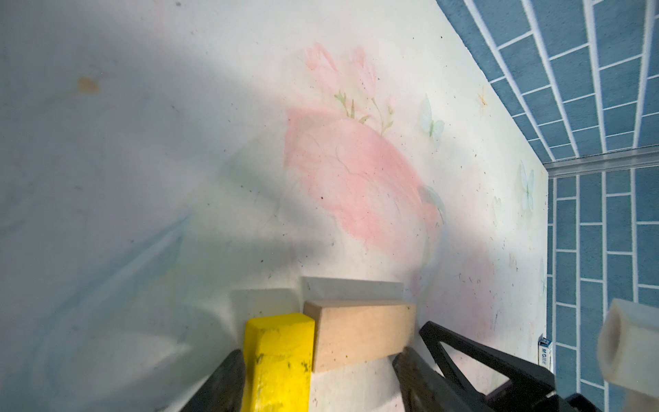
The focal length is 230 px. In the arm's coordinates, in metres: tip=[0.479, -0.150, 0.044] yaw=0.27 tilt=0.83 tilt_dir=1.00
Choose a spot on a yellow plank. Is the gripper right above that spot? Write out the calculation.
Yellow plank: at (277, 356)
Where the gripper would land: (300, 338)
Offset right in the image ≈ -0.012 m
Offset up in the image ≈ -0.004 m
Image right, in the arm's axes = (cos(yaw), sin(yaw)) = (cos(0.27), sin(0.27)) = (0.964, 0.267)
Image up, in the arm's axes = (-sin(yaw), cos(yaw)) = (-0.267, 0.964)
Move = offset right × image right + offset up × image up = -0.012 × (0.964, 0.267) + (-0.004) × (-0.267, 0.964) = (-0.011, -0.007) m
Goal = tip + move = (0.479, -0.150) + (-0.011, -0.007) = (0.468, -0.157) m
Distance to move = √((-0.011)² + (-0.007)²) = 0.013 m
Lined up (within 0.02 m)? 0.013 < 0.02, so yes
